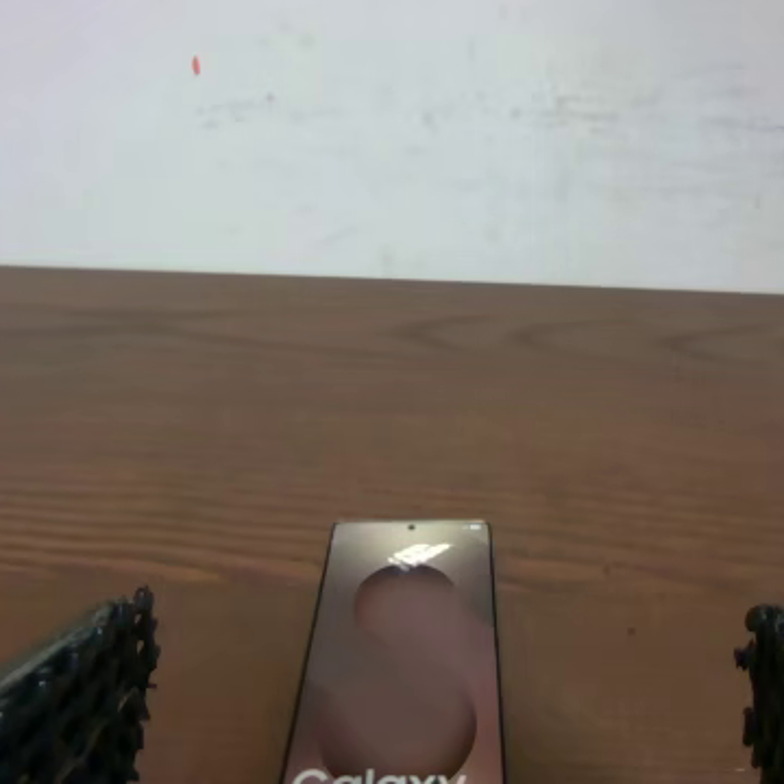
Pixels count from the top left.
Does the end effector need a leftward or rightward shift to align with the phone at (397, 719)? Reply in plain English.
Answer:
Measured against the claw, the phone lies left.
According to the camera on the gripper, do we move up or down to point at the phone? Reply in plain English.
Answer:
In the camera picture, the jaws need to travel toward the phone by going down.
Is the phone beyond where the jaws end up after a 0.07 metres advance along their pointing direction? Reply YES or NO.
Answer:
YES
